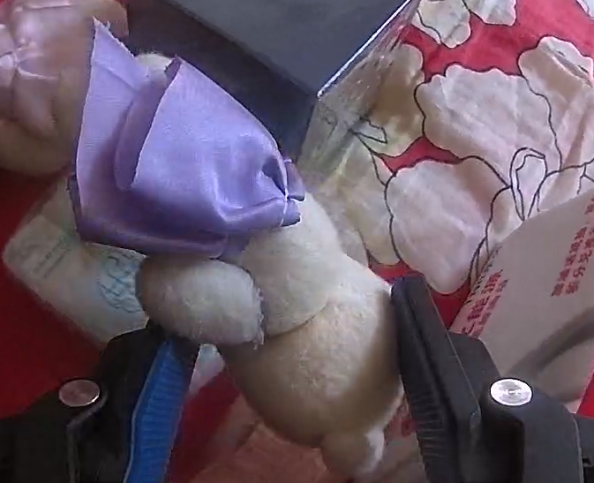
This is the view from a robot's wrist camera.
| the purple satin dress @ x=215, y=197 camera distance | 0.083 m |
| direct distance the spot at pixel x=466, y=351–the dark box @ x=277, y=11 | 0.107 m |
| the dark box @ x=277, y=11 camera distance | 0.147 m |
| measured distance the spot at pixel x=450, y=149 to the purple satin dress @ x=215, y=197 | 0.148 m |
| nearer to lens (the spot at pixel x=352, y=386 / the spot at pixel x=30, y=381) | The spot at pixel x=352, y=386 |
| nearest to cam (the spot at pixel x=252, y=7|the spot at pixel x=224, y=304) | The spot at pixel x=224, y=304 |
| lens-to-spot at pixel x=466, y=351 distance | 0.096 m |
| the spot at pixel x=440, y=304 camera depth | 0.187 m |
